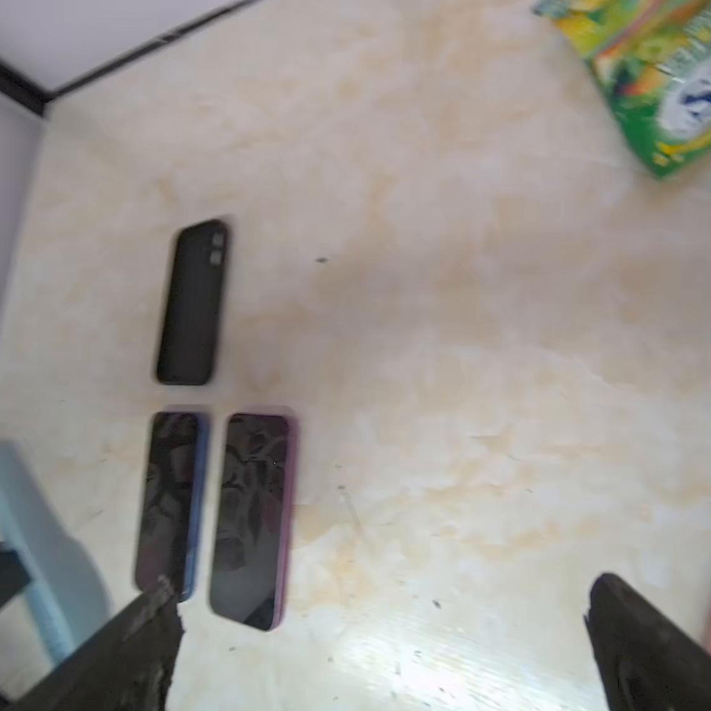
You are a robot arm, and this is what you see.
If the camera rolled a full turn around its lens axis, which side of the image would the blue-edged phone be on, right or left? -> left
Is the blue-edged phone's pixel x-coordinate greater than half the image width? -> no
